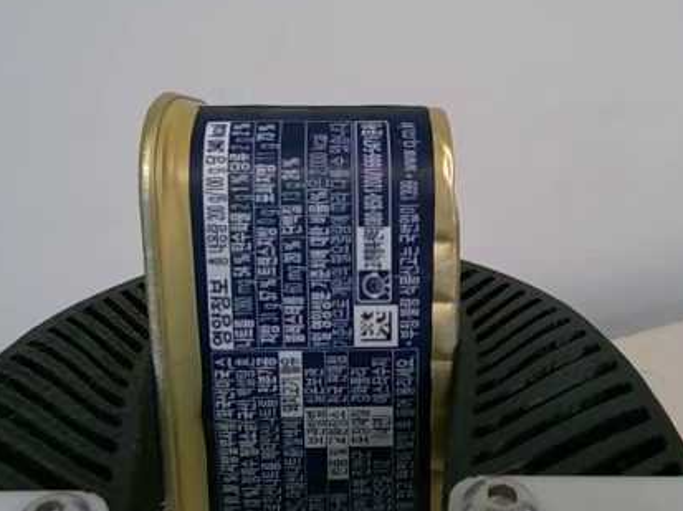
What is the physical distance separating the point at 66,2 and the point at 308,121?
13.46 inches

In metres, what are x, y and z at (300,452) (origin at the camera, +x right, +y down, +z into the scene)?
(-0.006, 0.031, 0.102)

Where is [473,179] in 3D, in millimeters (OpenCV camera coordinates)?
(107, -61, 519)

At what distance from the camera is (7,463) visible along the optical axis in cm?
8.2

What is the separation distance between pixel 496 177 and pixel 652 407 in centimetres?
45.5

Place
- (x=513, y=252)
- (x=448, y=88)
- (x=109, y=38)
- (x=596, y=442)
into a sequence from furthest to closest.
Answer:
1. (x=513, y=252)
2. (x=448, y=88)
3. (x=109, y=38)
4. (x=596, y=442)

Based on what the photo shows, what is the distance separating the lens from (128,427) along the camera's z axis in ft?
0.289

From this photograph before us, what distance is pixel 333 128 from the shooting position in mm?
97

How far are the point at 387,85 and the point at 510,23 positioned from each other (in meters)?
0.103

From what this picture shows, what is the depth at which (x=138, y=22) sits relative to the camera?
0.396 m

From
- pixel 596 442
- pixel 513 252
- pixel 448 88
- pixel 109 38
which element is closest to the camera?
pixel 596 442

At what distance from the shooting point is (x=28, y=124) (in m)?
0.394

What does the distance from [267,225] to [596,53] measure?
1.599 feet

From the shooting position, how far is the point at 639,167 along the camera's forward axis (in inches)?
22.38

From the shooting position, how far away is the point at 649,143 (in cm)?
56.0

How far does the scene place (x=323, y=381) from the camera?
0.328 feet

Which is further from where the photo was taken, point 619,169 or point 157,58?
point 619,169

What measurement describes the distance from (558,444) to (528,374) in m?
0.015

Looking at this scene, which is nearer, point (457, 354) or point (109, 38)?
point (457, 354)

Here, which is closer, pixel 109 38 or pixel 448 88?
pixel 109 38

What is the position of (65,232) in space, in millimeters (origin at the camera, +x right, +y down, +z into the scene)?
(-180, -15, 425)

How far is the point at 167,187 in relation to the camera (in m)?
0.094

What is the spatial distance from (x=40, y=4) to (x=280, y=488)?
36.2 cm
